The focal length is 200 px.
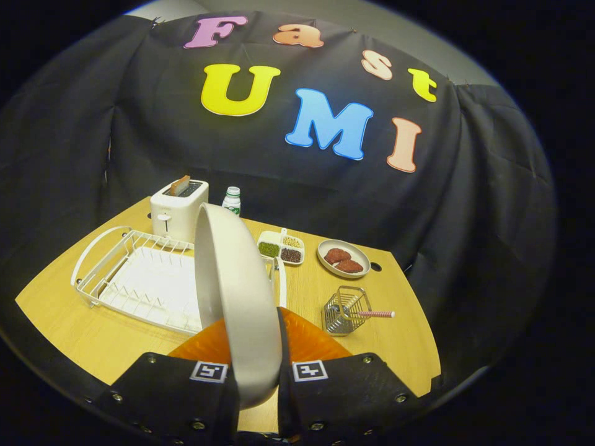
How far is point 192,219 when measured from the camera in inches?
19.22

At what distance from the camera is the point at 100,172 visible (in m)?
0.61

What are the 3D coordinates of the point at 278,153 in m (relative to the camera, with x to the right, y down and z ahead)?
(-0.068, -0.324, 0.776)

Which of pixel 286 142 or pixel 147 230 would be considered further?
pixel 286 142

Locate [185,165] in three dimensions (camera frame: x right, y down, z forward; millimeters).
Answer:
(-464, -291, 733)

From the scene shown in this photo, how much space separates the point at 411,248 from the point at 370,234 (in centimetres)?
26.6

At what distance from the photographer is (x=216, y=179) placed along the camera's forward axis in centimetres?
78.3

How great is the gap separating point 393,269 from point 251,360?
2.373 feet

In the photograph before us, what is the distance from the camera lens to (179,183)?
508mm

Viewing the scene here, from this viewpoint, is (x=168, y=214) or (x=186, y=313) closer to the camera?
(x=186, y=313)

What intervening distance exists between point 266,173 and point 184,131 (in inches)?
16.31

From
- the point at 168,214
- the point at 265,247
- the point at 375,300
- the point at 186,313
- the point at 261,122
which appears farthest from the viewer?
the point at 261,122

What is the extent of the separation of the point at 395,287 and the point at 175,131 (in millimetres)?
1066

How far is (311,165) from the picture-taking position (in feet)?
2.67

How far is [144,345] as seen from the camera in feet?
0.68

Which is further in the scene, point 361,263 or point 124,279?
point 361,263

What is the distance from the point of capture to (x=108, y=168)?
66.1 cm

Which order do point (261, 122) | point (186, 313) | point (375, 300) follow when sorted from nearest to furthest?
point (186, 313)
point (375, 300)
point (261, 122)

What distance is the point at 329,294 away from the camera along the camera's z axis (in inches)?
18.94

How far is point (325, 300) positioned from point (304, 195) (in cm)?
53.6

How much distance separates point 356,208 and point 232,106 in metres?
0.74

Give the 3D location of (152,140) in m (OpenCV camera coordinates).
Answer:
(-0.613, -0.433, 0.656)

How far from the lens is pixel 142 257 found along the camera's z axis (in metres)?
0.41
